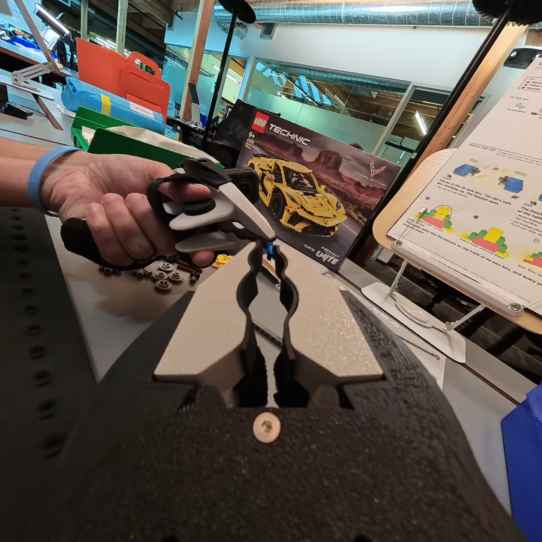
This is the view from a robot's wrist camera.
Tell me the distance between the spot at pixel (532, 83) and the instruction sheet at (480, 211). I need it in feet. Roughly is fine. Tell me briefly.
1 ft
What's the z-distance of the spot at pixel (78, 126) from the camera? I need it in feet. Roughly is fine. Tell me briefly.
Looks like 2 ft.
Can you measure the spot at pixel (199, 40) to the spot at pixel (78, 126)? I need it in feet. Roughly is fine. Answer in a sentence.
My estimate is 17 ft.
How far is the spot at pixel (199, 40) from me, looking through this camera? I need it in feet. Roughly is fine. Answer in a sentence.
The depth is 13 ft.
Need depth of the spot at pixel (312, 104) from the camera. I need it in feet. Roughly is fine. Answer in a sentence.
Its depth is about 15 ft.
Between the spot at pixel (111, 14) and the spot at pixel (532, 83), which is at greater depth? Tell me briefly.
The spot at pixel (111, 14).
